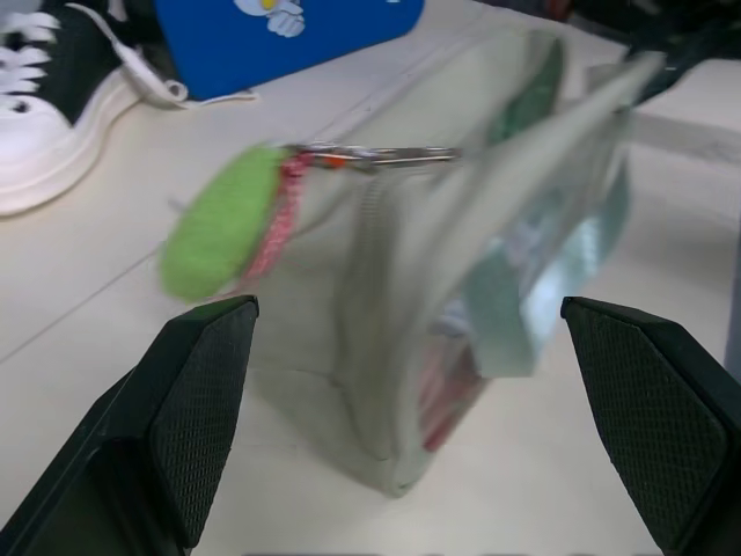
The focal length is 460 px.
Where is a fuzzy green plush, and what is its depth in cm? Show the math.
Pixel: (212, 243)
Opposite edges: (177, 295), (275, 149)
Span in pixels = sqrt((275 - 177)**2 + (295 - 149)**2) = 176 px
Physical span ~ 5.7 cm
Depth = focal length * physical span / span in pixels = 460 * 5.7 / 176 = 14.9 cm
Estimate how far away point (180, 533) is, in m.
0.07
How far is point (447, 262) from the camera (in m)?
0.14
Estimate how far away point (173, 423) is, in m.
0.06
